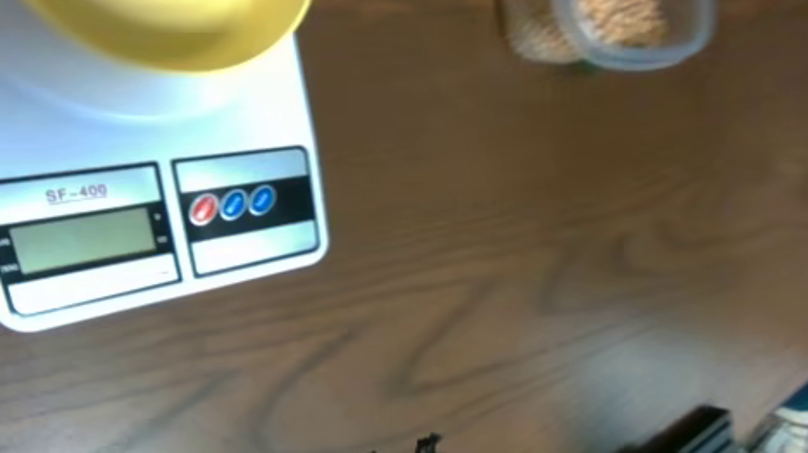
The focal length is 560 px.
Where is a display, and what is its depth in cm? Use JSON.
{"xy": [99, 236], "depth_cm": 23.8}
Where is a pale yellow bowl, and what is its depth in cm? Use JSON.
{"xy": [171, 23], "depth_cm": 22.9}
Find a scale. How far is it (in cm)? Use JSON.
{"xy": [133, 173], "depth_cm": 24.2}
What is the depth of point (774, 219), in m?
0.642
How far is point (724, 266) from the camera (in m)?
0.581
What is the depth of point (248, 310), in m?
0.296
